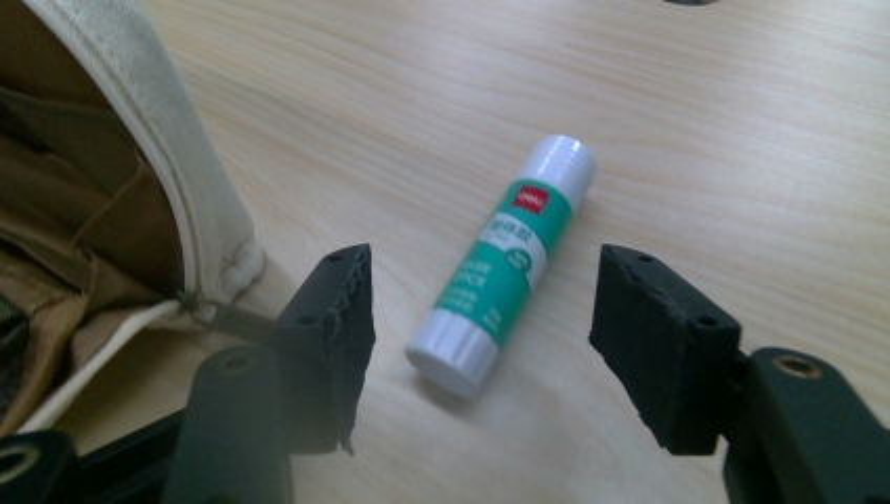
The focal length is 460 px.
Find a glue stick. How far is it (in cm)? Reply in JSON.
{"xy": [452, 351], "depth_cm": 12.6}
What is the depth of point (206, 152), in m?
0.128
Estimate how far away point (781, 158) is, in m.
0.191
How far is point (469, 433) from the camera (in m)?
0.136
